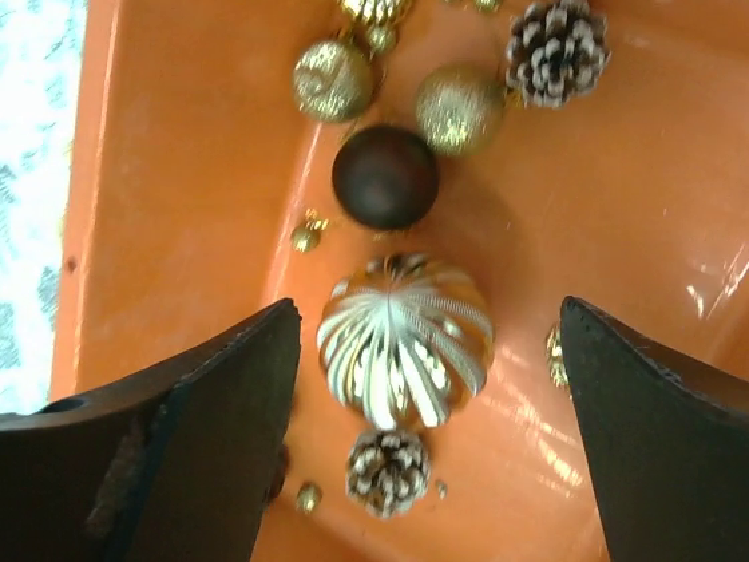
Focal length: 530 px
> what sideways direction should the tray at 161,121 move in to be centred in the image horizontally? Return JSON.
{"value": "right"}
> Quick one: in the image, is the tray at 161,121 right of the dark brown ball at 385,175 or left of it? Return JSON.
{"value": "left"}
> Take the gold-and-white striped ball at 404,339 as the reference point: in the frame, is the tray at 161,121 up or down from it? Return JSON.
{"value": "up"}
